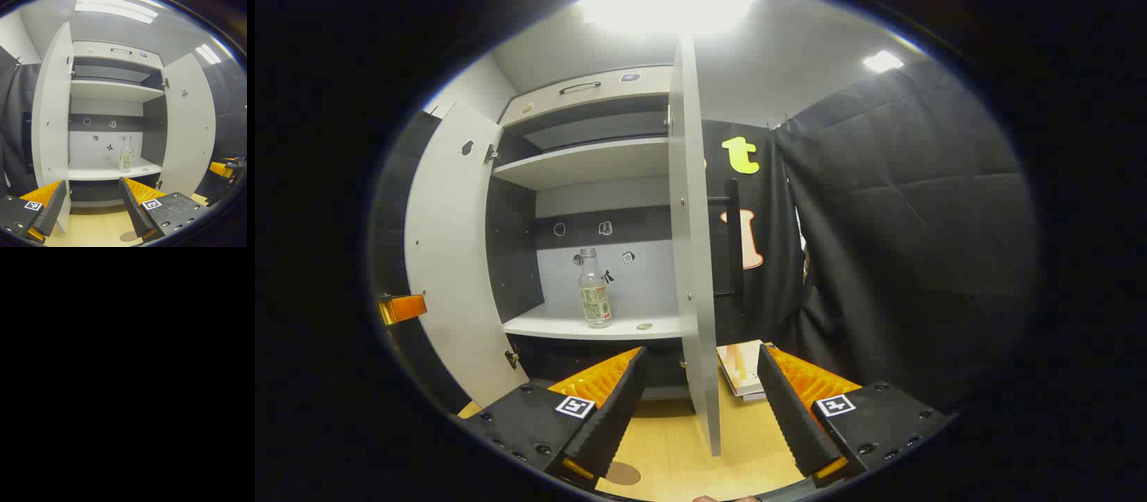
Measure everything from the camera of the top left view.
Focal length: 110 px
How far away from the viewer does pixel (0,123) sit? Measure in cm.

47.0

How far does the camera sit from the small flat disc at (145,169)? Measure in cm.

55.7

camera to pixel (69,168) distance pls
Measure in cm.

47.8

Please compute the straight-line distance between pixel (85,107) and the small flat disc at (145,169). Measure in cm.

57.5

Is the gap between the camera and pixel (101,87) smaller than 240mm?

Nope

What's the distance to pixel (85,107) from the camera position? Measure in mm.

689

